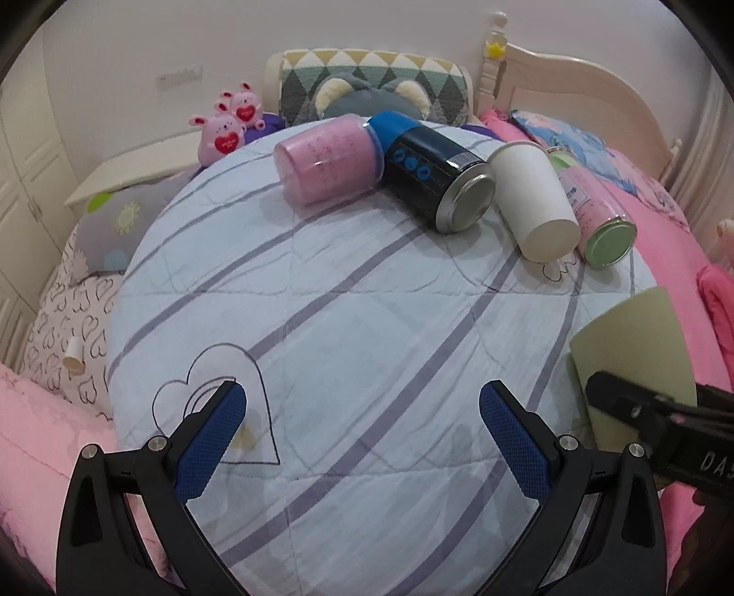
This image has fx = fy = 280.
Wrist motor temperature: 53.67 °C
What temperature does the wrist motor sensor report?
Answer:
The wrist motor sensor reports 53.67 °C.
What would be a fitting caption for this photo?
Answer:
A robot gripper reaches over a striped cloth with cups and cans lying on it in a bedroom.
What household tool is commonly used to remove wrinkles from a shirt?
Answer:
An iron
Of the white paper cup at pixel (535, 202) and pixel (544, 408), is the latter farther from the camera? Return JSON.
Answer:
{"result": false}
Find the difference in distance from the camera, pixel (177, 244) versus the light blue striped quilt at pixel (367, 321). Use inches. Return JSON.
Answer:
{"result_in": 1.1}
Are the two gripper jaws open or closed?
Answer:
Open
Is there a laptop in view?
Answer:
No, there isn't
